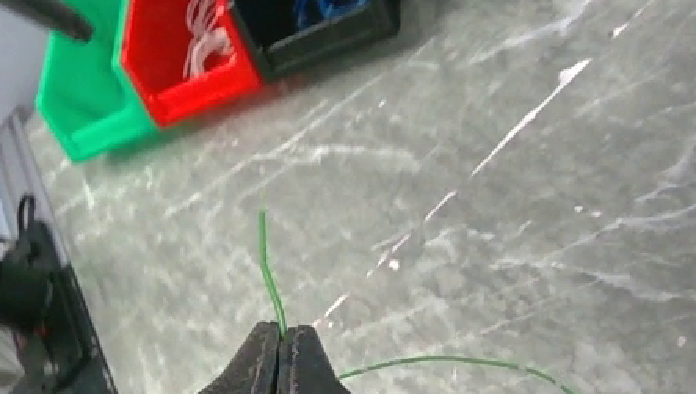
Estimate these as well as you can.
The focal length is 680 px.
the spot at (264, 368) camera distance (m) ... 0.112
distance camera to the spot at (300, 281) (m) ... 0.494
straight-line distance the spot at (304, 186) to the spot at (369, 72) (m) ... 0.100
the spot at (369, 72) camera distance (m) ... 0.537
the spot at (71, 168) distance from lens (m) ... 0.722
depth diff the spot at (143, 228) - the spot at (304, 186) (m) ... 0.089
viewer distance to the spot at (284, 352) (m) ... 0.121
